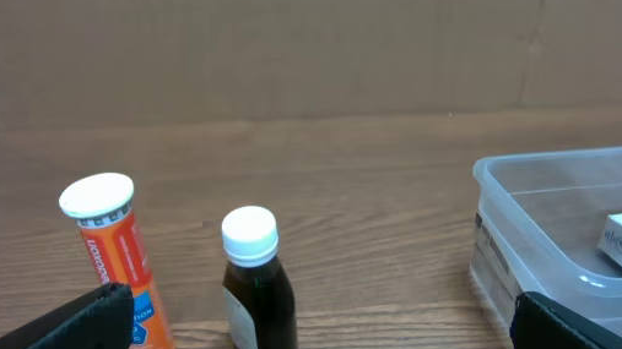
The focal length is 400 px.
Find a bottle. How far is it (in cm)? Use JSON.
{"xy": [259, 292], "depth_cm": 22.0}
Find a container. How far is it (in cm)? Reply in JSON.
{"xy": [95, 201], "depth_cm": 19.5}
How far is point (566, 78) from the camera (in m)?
0.628
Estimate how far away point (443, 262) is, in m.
0.344
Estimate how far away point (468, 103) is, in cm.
63.3
